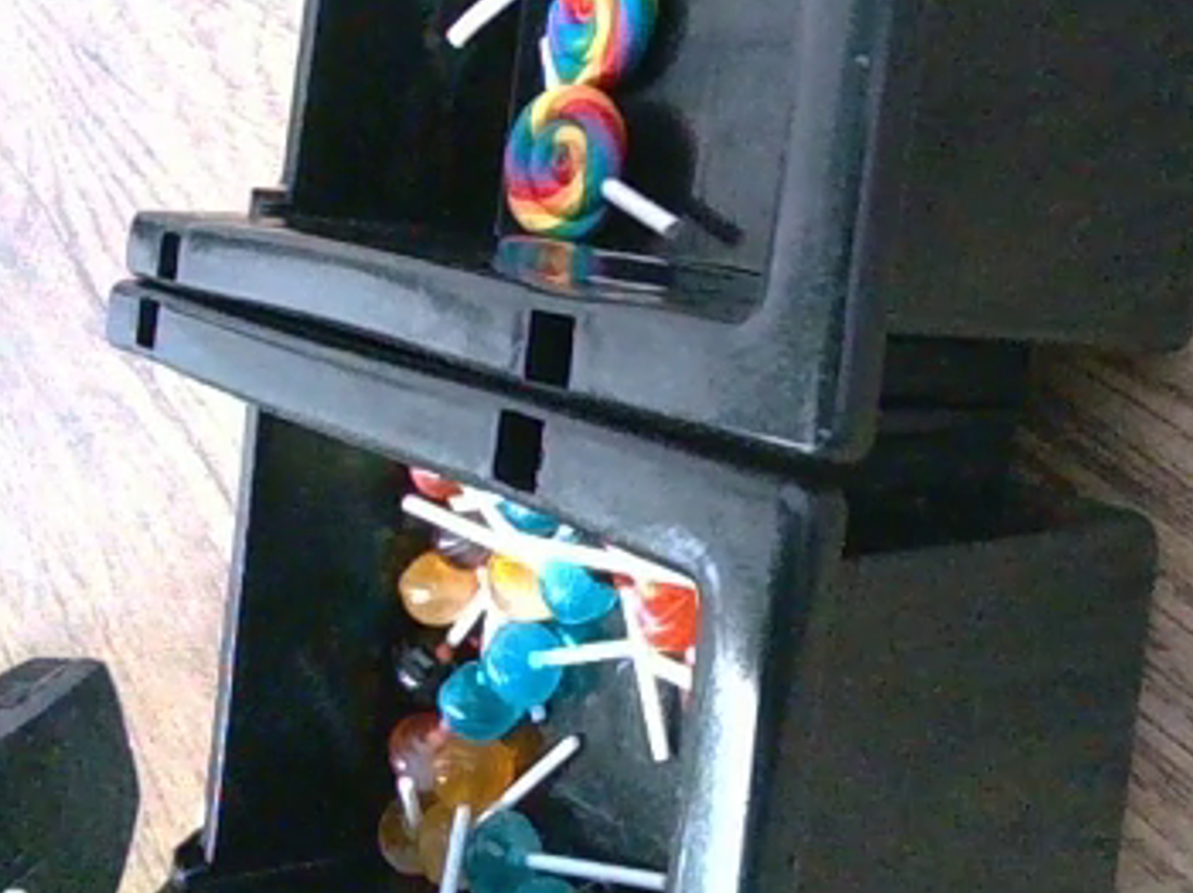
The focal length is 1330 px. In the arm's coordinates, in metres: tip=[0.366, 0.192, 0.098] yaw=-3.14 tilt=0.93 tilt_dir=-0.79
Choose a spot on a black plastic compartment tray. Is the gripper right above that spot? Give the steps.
Black plastic compartment tray: pixel (901, 765)
Going straight down, the gripper lands at: (796, 724)
Error right in the image ≈ -0.010 m (as if seen from straight overhead; perspective puts the point's pixel right of the landing spot)
Error up in the image ≈ -0.009 m
Image right, in the arm's axes = (cos(yaw), sin(yaw)) = (cos(-3.14), sin(-3.14)) = (-1.000, -0.002)
Image up, in the arm's axes = (-sin(yaw), cos(yaw)) = (0.002, -1.000)
Move = error right × image right + error up × image up = -0.010 × (-1.000, -0.002) + (-0.009) × (0.002, -1.000) = (0.010, 0.009) m
Target = tip + move = (0.366, 0.192) + (0.010, 0.009) = (0.376, 0.201) m
Distance to move = √(0.010² + 0.009²) = 0.013 m
Lined up (within 0.02 m)? 0.013 < 0.02, so yes
